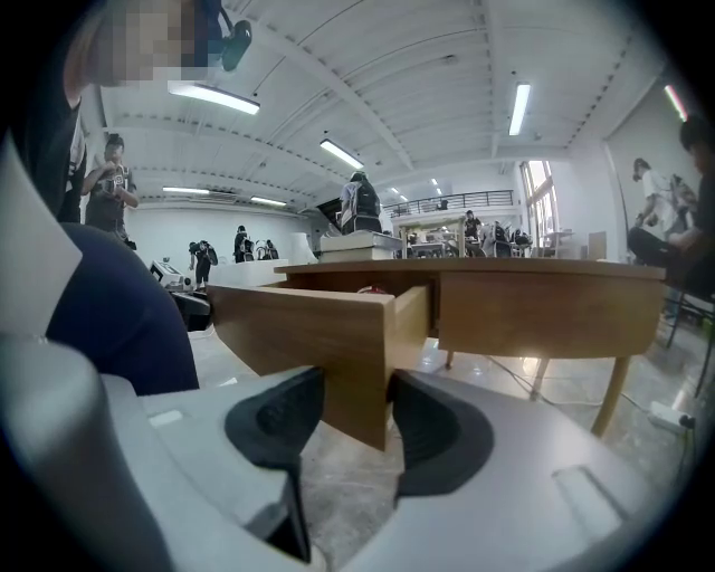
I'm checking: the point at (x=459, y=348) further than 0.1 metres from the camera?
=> yes
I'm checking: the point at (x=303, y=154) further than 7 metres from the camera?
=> no
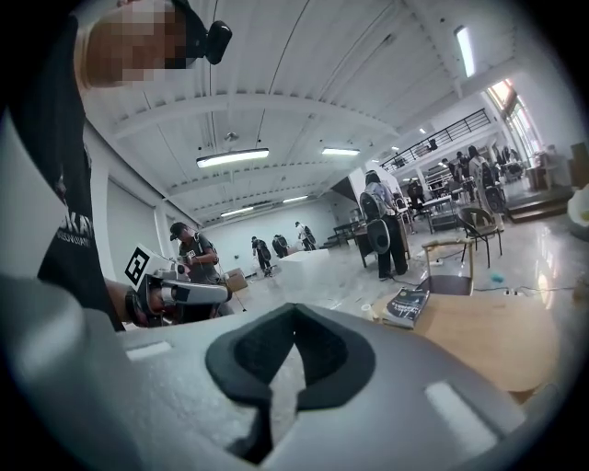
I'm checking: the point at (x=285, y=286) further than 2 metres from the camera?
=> yes
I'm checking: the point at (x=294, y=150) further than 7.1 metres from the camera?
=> no
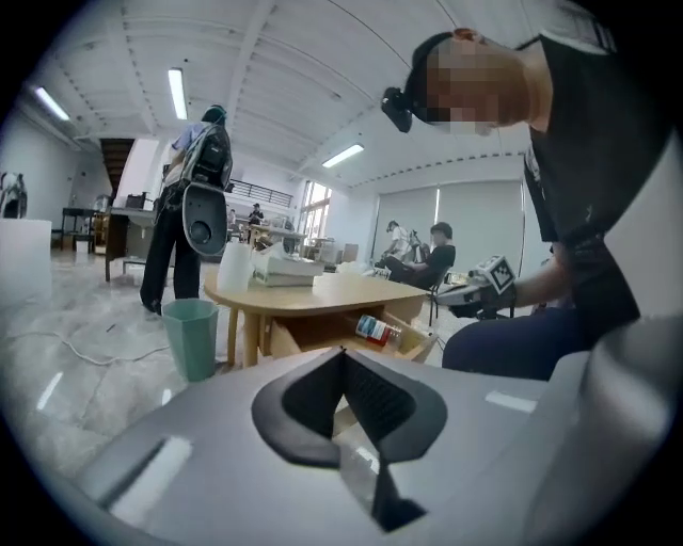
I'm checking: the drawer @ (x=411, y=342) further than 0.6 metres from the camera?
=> no
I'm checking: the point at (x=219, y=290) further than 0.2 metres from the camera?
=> yes
